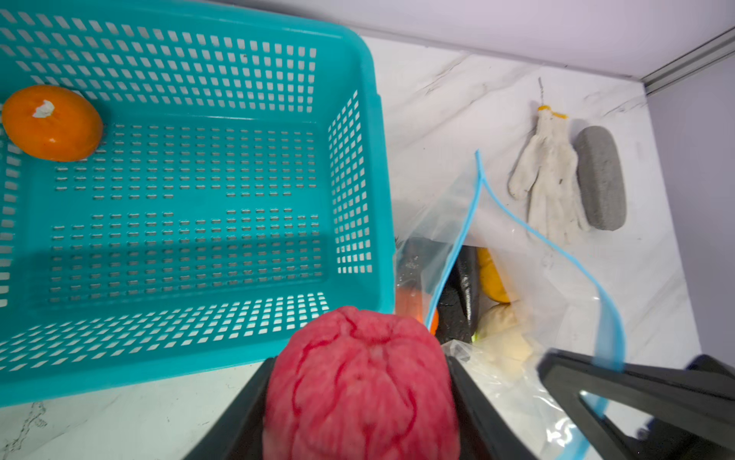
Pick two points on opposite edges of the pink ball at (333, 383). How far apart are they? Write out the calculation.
True size ≈ 5.3 cm
Opposite edges: (268, 383), (451, 383)
Apparent size = 451 - 268 = 183 px
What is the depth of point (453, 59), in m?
0.402
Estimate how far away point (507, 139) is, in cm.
40.9
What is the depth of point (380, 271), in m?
0.213
